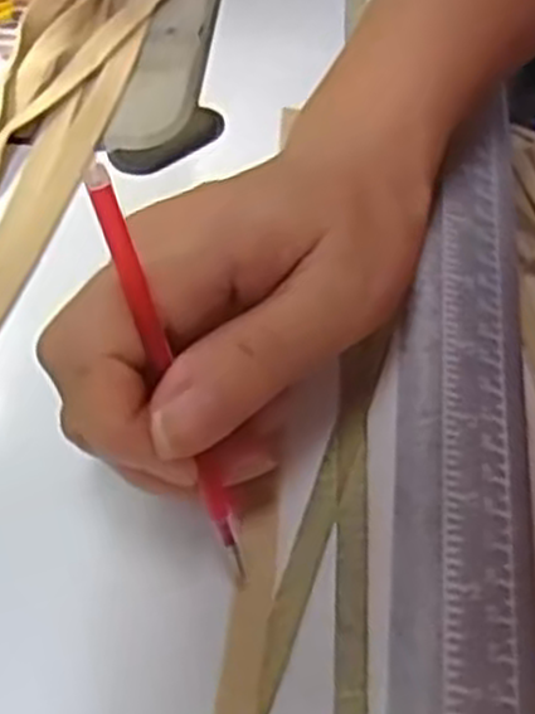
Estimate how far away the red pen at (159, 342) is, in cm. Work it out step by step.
Edges: (91, 166), (241, 571)
True size across the view ≈ 9.9 cm
Apparent size = √((241 - 91)² + (571 - 166)²) = 432 px
Focal length ≈ 1000 px
Distance = focal length · true size / apparent size = 1000 · 9.9 / 432 = 22.9 cm
